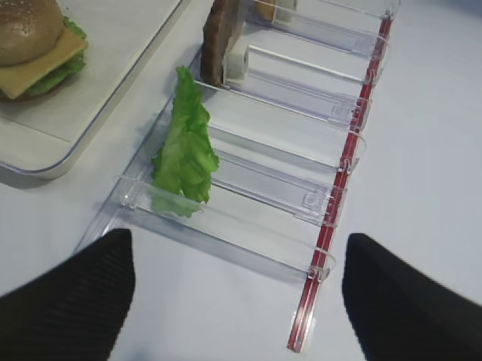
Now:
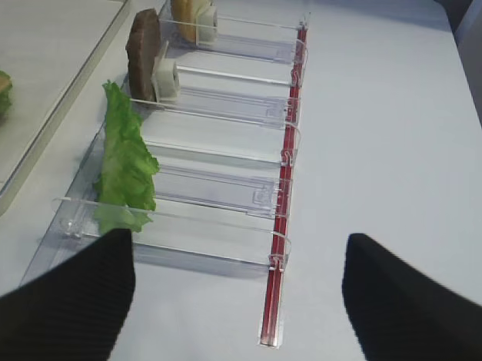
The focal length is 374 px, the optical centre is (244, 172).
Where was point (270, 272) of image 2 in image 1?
[307, 280]
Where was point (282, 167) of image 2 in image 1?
[338, 172]
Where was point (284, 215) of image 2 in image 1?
[332, 225]
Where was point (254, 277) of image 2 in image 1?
[292, 282]
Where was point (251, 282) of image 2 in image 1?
[288, 285]
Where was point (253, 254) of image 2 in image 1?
[293, 259]
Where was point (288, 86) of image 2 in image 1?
[361, 83]
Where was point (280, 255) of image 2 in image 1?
[321, 268]
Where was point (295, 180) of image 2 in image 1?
[349, 190]
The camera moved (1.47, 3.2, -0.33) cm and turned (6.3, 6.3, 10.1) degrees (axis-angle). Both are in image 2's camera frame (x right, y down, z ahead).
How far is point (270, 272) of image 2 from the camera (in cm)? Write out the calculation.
Same point in image 1: (307, 280)
Lens distortion: small
Corrected for the turn = (307, 280) rotated by (-6.3, -6.3, -10.1) degrees = (289, 314)
Disparity in y = 314 - 272 = 42 px
Pixels from centre = 314 - 172 = 142 px
Depth = (focal length * move down - pixels from centre * move ahead) / disparity = (374 * 3.2 - 142 * (-0.33)) / 42 = (1196.8 - (-46.86)) / 42 = 1243.66 / 42 = 29.6 cm
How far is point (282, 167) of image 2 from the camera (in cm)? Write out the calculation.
Same point in image 1: (338, 172)
Lens distortion: small
Corrected for the turn = (338, 172) rotated by (-6.3, -6.3, -10.1) degrees = (298, 200)
Disparity in y = 200 - 167 = 33 px
Pixels from centre = 200 - 172 = 28 px
Depth = (focal length * move down - pixels from centre * move ahead) / disparity = (374 * 3.2 - 28 * (-0.33)) / 33 = (1196.8 - (-9.24)) / 33 = 1206.04 / 33 = 36.5 cm
